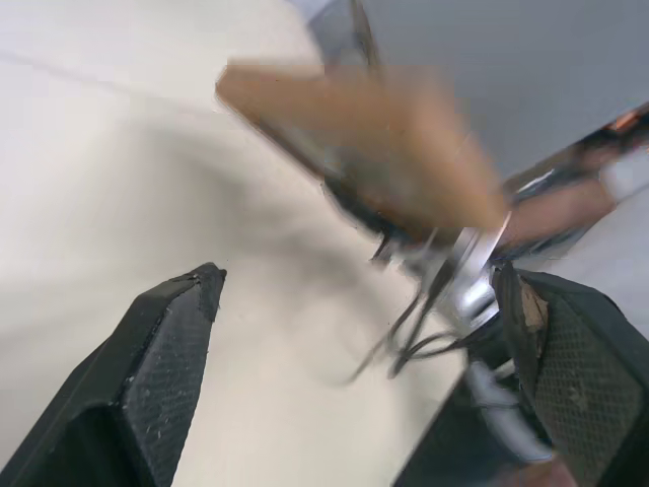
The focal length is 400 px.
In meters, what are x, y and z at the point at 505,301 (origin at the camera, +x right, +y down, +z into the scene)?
(0.045, 0.014, 0.099)

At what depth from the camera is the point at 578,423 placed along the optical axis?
0.226 feet

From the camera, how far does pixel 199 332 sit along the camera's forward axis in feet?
0.294

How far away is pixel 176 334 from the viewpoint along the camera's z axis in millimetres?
74

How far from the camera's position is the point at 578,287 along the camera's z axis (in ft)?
0.255

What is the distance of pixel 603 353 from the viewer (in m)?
0.064

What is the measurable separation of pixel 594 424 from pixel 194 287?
0.256ft

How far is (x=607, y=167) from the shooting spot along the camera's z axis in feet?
2.845

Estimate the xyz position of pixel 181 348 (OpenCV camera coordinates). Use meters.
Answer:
(-0.028, 0.020, 0.077)

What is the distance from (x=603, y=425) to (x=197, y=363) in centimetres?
7.7

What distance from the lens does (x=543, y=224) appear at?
2.838 feet

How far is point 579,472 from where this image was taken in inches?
2.76

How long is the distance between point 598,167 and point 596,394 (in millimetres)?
1002

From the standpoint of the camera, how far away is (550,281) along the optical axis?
3.24 inches

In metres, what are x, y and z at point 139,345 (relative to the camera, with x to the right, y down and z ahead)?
(-0.030, 0.016, 0.063)

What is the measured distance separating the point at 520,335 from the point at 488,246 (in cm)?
16.6

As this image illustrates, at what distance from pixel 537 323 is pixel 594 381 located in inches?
0.73

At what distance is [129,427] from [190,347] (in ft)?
0.083
